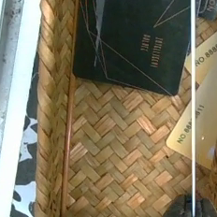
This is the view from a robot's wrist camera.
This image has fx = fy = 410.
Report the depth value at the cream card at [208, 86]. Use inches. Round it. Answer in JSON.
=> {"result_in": 8}
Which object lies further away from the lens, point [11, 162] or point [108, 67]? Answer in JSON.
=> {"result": "point [11, 162]"}
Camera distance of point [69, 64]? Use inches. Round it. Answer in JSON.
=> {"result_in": 8}
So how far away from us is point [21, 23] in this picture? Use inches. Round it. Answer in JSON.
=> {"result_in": 9}
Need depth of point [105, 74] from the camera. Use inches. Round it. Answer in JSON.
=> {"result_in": 8}
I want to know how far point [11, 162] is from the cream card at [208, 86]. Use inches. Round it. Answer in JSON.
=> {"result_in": 5}
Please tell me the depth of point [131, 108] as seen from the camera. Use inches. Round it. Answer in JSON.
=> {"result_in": 9}
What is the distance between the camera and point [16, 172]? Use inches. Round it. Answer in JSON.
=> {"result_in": 9}
